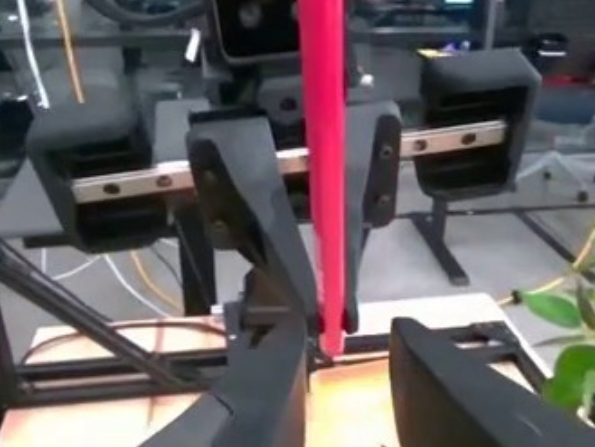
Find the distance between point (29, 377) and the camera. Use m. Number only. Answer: 0.825
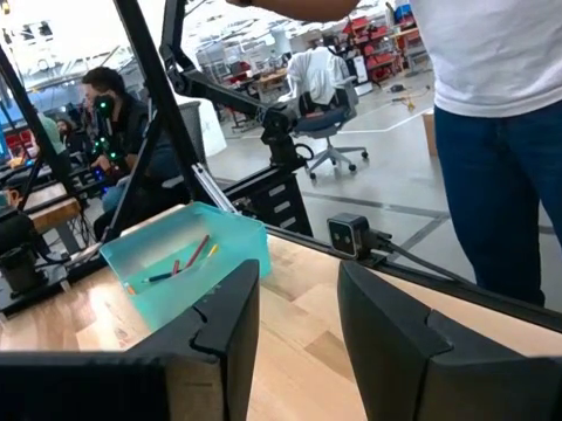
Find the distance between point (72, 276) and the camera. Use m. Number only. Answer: 0.686
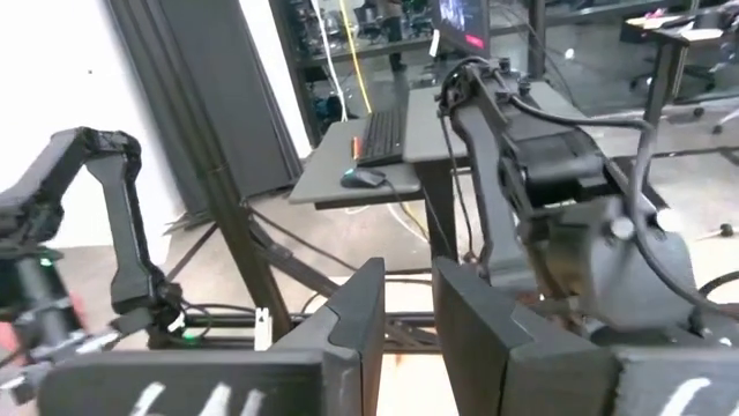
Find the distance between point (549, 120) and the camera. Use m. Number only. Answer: 0.349
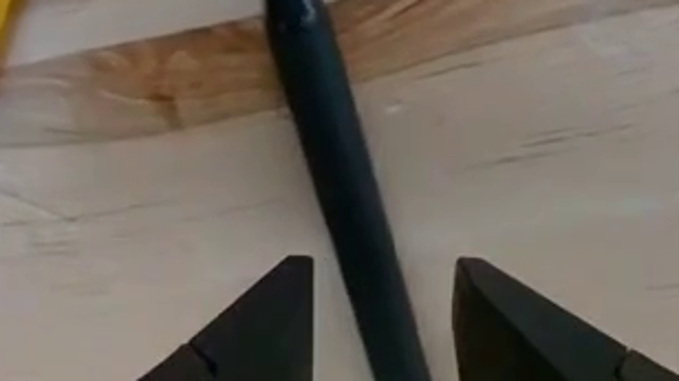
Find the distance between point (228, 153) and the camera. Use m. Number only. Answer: 0.116
